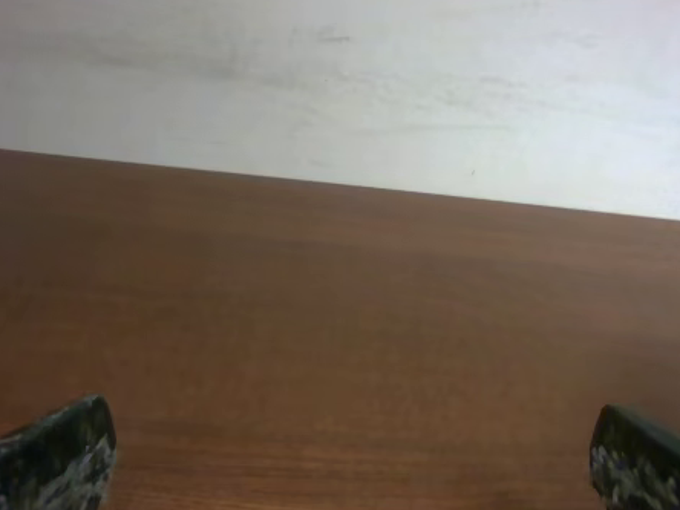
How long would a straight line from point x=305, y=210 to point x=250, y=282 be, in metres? 0.151 metres
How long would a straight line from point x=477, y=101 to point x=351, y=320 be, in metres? 0.322 metres
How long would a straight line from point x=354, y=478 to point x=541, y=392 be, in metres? 0.151 metres
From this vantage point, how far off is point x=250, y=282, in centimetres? 43.3 centimetres
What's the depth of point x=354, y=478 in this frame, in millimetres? 277 millimetres
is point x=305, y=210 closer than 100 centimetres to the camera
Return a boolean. true
